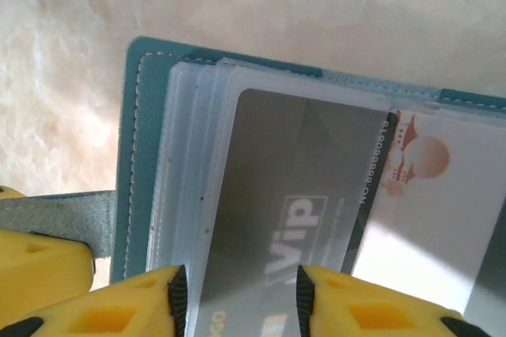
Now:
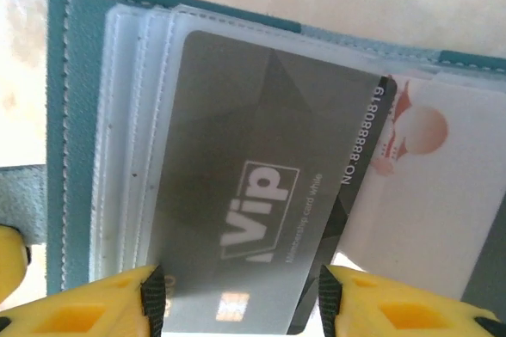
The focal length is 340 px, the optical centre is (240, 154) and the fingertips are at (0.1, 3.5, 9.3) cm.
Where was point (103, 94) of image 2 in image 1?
[165, 134]
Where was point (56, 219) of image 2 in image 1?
[121, 238]
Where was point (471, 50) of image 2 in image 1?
[467, 87]
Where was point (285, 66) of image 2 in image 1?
[316, 112]
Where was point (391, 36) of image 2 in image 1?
[398, 75]
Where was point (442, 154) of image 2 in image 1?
[446, 177]
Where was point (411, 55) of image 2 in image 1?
[416, 92]
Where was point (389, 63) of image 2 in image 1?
[396, 100]
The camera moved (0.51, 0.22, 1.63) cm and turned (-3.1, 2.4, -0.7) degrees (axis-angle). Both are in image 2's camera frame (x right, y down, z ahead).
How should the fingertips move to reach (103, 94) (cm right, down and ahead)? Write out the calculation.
Match in image 1: (165, 134)
Lens distortion: small
With the camera's turn undone = (165, 134) rotated by (3.1, -2.4, 0.7) degrees = (150, 114)
Parallax in x = 150 - 103 = 47 px
Pixels from centre = 150 - 240 = -90 px
Depth = (focal length * move right - pixels from centre * move ahead) / parallax = (340 * 0.51 - (-90) * 1.63) / 47 = (173.4 - (-146.7)) / 47 = 320.1 / 47 = 6.8 cm
Right of the camera = (x - centre x) * depth / focal length = (103 - 240) * 6.8 / 340 = -2.7 cm
Down from the camera = (y - centre y) * depth / focal length = (94 - 154) * 6.8 / 340 = -1.2 cm
Offset = (right, down, depth) - fingertips = (-2.7, -1.2, 6.8) - (0.1, 3.5, 9.3) = (-2.8, -4.7, -2.5) cm
Between the fingers? no
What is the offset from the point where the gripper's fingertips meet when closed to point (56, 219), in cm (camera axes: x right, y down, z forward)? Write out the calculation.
Match in image 1: (121, 238)
Lens distortion: small
With the camera's turn undone = (121, 238) rotated by (3.1, -2.4, 0.7) degrees = (105, 218)
Parallax in x = 105 - 56 = 49 px
Pixels from centre = 105 - 240 = -135 px
Depth = (focal length * move right - pixels from centre * move ahead) / parallax = (340 * 0.51 - (-135) * 1.63) / 49 = (173.4 - (-220.05)) / 49 = 393.45 / 49 = 8.0 cm
Right of the camera = (x - centre x) * depth / focal length = (56 - 240) * 8.0 / 340 = -4.3 cm
Down from the camera = (y - centre y) * depth / focal length = (219 - 154) * 8.0 / 340 = 1.5 cm
Offset = (right, down, depth) - fingertips = (-4.3, 1.5, 8.0) - (0.1, 3.5, 9.3) = (-4.4, -2.0, -1.3) cm
Between the fingers? no
